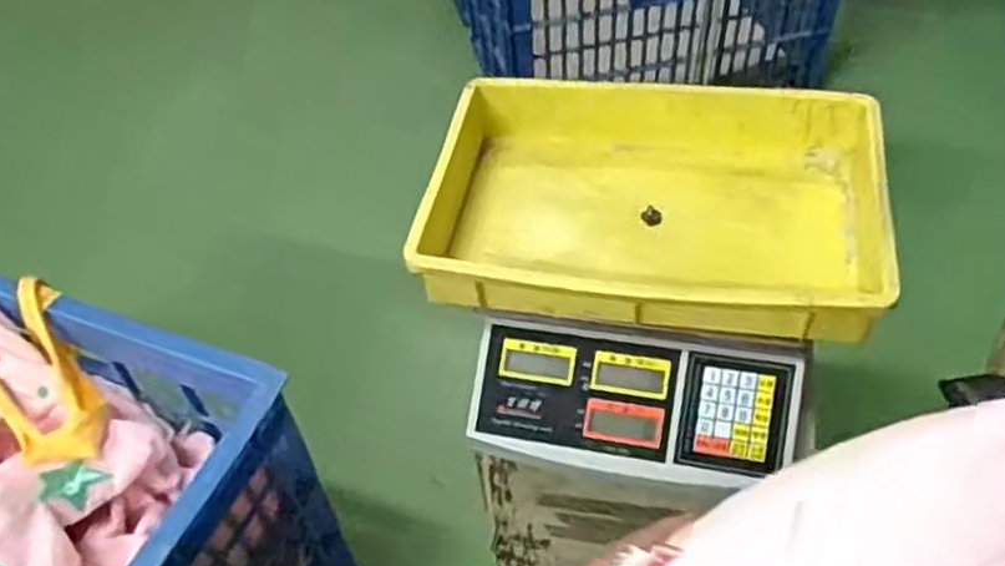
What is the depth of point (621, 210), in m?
0.675
